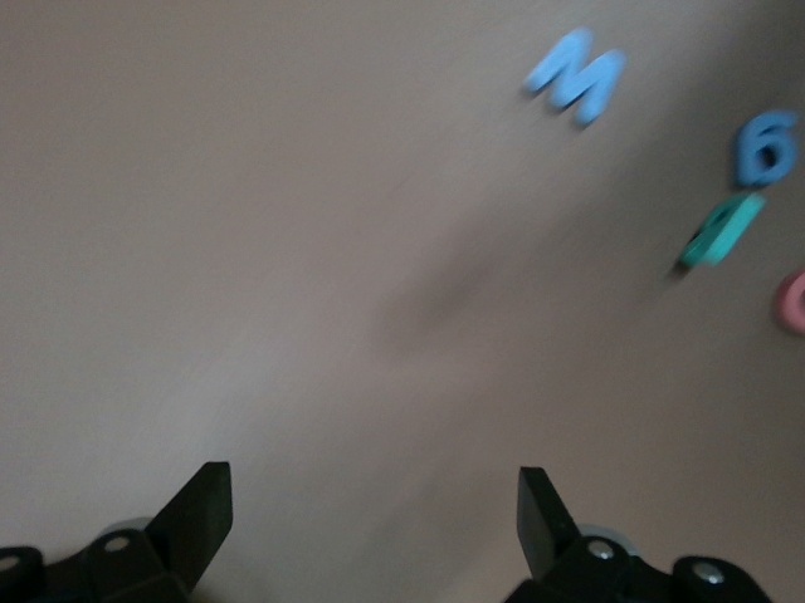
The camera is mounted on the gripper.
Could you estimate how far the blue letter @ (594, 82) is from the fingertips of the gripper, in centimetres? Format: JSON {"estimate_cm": 21.1}
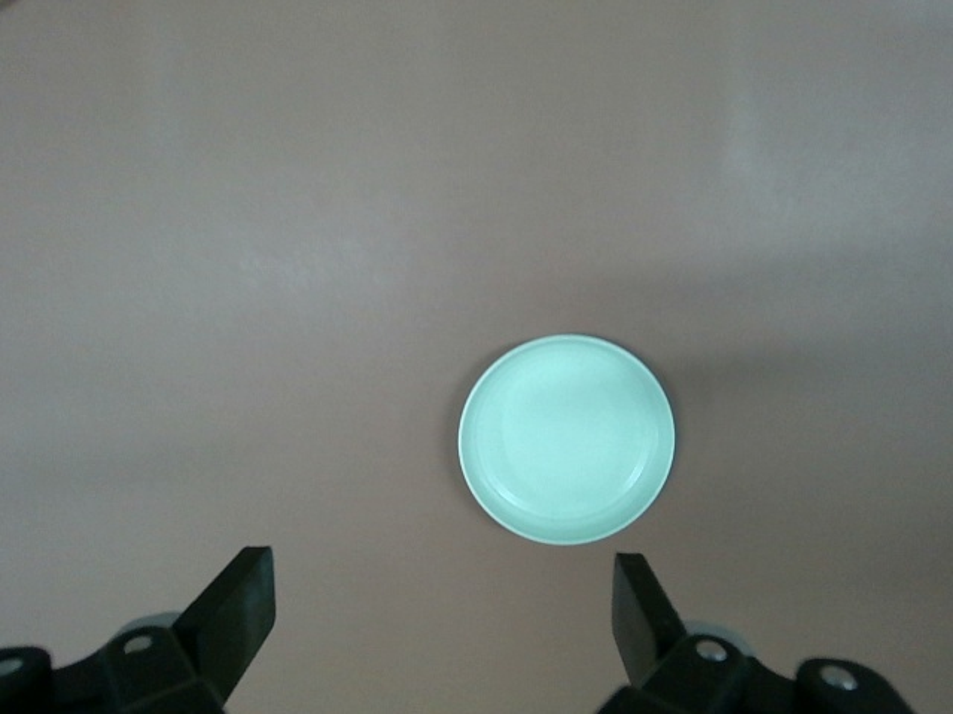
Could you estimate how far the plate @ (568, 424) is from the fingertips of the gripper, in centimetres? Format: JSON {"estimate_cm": 40.2}
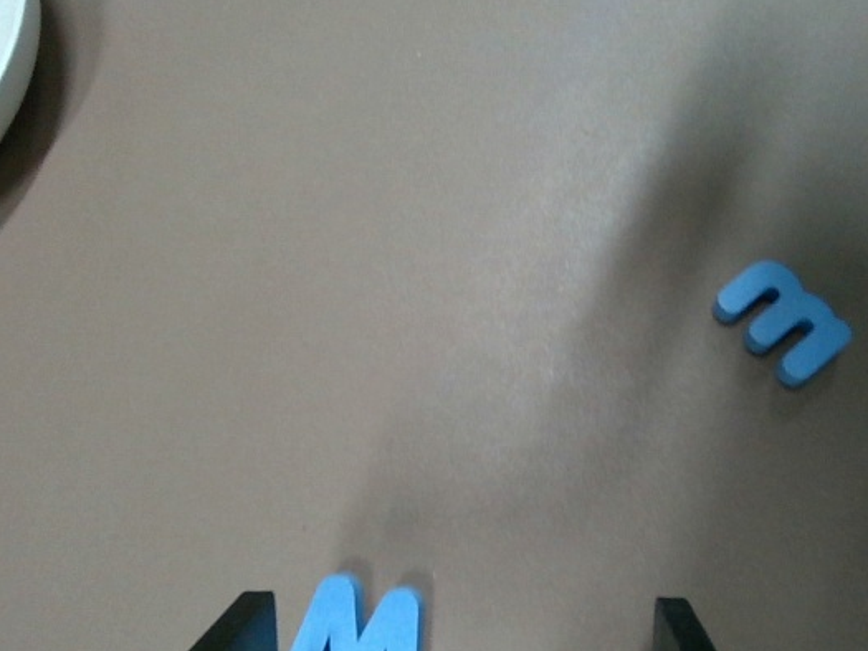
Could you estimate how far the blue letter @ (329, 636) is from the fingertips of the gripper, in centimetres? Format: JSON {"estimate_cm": 4.4}
